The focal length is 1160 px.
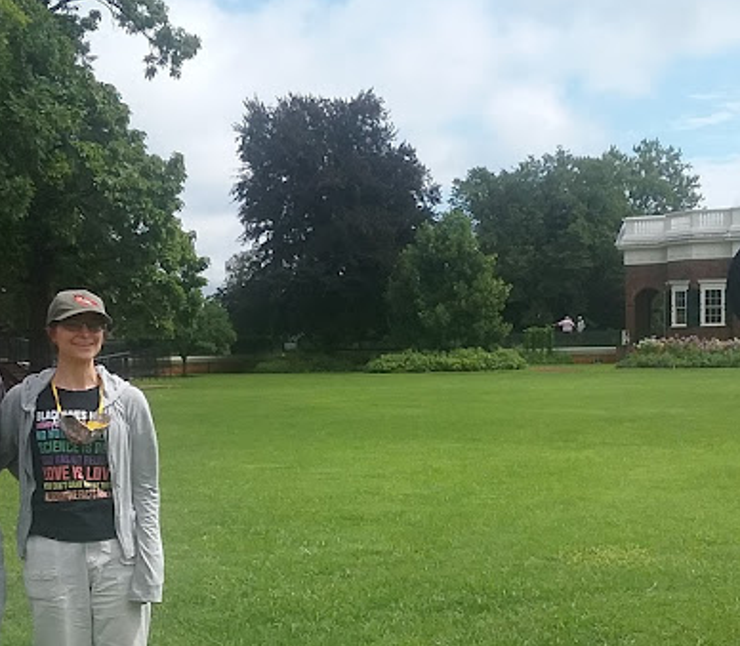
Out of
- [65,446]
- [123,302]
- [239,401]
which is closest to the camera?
[65,446]

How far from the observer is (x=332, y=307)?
56.2m

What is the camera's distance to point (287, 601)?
7.51 meters

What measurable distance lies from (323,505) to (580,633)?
16.1ft

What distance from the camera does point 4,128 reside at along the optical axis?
26408mm

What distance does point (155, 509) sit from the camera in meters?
4.16

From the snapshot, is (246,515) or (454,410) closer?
(246,515)

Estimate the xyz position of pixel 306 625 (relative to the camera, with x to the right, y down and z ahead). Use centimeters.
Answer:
(-38, 182, 690)

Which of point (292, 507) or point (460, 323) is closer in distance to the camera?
point (292, 507)

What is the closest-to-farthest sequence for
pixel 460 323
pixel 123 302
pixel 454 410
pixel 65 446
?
pixel 65 446, pixel 454 410, pixel 123 302, pixel 460 323

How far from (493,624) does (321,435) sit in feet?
38.3

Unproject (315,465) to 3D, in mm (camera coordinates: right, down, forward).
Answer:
(-679, 1790, 14431)

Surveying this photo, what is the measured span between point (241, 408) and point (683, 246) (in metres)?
32.7

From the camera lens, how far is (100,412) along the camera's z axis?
411 centimetres

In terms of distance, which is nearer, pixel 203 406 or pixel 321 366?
pixel 203 406

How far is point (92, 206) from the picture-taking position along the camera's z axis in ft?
106

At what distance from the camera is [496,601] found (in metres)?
7.41

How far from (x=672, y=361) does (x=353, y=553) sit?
35221 millimetres

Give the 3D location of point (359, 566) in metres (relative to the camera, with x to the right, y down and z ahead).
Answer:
(-0.08, 1.79, 8.45)

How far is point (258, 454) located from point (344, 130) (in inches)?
1686

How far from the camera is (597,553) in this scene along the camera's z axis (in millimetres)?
8792

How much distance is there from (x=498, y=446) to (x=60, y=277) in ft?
73.8

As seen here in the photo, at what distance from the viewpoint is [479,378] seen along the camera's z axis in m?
39.4
